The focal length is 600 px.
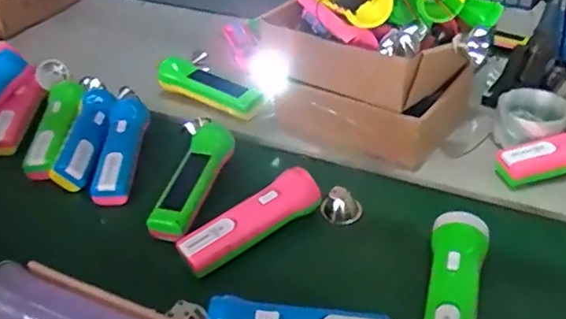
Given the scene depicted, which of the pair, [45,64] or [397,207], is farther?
[45,64]

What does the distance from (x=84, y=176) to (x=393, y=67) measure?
377 millimetres

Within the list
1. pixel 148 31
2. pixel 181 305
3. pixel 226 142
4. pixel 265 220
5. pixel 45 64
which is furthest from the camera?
pixel 148 31

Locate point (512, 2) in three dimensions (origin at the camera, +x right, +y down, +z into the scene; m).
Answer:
(0.601, -0.410, 1.561)

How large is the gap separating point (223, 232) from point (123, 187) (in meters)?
0.157

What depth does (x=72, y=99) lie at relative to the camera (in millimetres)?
813

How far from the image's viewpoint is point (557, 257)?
611 mm

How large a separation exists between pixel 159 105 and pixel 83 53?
0.451m

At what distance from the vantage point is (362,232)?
0.746 m

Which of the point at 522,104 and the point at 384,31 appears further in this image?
the point at 522,104

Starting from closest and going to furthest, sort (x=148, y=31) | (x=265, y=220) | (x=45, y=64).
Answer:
(x=265, y=220) → (x=45, y=64) → (x=148, y=31)

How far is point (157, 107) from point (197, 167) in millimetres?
189

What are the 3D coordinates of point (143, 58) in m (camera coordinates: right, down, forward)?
(-0.301, -0.218, 1.280)

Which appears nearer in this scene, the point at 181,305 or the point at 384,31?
the point at 181,305

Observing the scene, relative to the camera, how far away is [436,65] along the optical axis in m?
0.685

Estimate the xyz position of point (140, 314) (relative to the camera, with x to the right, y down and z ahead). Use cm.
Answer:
(-11.9, 12.9, 50.0)

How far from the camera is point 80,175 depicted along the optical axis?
27.36 inches

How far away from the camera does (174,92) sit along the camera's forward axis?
83.9cm

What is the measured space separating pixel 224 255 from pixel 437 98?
32.8 centimetres

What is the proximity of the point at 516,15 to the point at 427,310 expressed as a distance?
125.4cm

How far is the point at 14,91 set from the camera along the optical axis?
812 mm

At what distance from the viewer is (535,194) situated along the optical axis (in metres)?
0.670

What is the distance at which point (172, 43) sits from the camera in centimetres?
129.6
